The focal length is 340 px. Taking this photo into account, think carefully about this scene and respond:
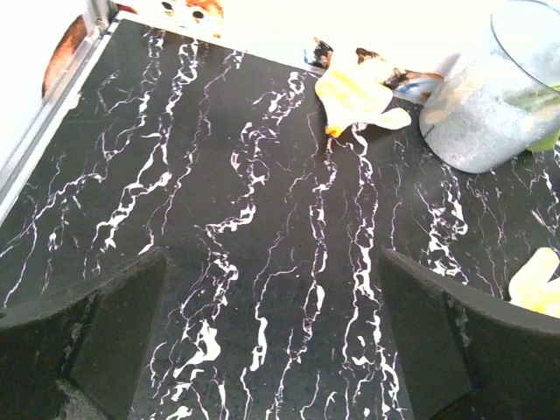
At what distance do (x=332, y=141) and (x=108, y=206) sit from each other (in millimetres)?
297

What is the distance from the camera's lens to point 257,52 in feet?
1.730

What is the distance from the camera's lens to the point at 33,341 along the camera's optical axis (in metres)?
0.069

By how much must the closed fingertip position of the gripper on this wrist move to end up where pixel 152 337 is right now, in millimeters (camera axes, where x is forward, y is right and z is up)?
(185, -118, -103)

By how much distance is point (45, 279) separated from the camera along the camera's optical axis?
33.8 centimetres

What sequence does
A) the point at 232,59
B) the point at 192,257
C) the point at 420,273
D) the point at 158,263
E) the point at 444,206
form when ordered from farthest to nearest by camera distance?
the point at 232,59 > the point at 444,206 > the point at 192,257 > the point at 158,263 > the point at 420,273

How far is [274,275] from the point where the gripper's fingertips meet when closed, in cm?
24.0

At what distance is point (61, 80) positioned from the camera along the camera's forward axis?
1.497ft

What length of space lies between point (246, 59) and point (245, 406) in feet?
1.498

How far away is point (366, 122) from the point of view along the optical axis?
47.0 centimetres

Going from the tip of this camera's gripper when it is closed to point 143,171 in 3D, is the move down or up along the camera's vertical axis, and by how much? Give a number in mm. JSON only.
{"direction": "up", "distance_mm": 67}

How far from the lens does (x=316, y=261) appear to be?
400mm

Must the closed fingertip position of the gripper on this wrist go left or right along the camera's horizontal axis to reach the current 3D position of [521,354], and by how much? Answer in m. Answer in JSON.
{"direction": "right", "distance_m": 0.047}

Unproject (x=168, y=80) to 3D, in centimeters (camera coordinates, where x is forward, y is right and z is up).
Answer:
(47.0, -14.4, 18.3)

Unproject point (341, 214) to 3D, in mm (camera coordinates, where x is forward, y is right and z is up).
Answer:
(432, 86, -2)

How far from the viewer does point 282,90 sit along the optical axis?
50.0 cm

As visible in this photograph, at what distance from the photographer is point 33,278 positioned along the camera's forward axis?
0.336m

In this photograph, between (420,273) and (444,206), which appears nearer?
(420,273)

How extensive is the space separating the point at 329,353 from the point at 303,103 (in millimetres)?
336

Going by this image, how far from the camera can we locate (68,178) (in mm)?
386

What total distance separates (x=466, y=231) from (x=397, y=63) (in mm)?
274

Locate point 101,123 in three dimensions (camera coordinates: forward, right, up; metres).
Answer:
(0.422, -0.212, 0.111)

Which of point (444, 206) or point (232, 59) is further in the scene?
point (232, 59)

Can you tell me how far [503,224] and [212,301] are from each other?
0.409 meters

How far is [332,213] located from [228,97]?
0.216 m

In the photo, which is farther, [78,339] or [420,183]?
[420,183]

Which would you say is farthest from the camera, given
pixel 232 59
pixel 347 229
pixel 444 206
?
pixel 232 59
